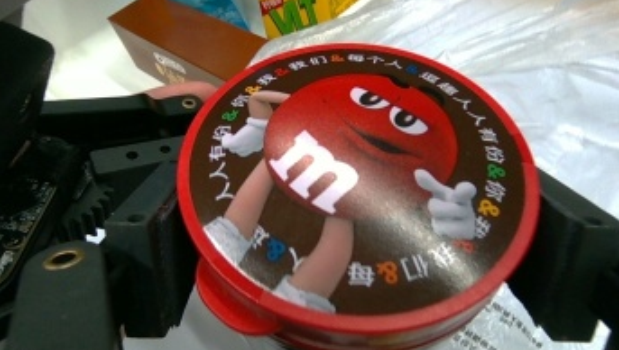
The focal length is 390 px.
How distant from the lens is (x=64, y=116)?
0.401 feet

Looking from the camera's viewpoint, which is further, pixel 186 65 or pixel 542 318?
pixel 186 65

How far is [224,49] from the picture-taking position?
28.2cm

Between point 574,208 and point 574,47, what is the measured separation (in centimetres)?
17.1

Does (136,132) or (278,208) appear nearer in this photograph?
(278,208)

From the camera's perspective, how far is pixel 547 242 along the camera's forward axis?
0.076 m

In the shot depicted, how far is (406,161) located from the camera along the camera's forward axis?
77 millimetres

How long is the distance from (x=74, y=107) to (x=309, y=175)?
0.093 metres

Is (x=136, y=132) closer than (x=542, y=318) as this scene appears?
No

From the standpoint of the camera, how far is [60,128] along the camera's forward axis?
4.90 inches

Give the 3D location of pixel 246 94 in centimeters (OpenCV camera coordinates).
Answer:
(-1.4, -1.8, 8.7)

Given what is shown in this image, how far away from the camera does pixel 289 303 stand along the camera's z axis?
64 mm

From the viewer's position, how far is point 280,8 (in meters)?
0.281

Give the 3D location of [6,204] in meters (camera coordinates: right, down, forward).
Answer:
(-0.078, 0.008, 0.100)

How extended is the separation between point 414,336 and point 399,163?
0.031m

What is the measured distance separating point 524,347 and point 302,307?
177 mm

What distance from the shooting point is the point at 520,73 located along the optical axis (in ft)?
0.762
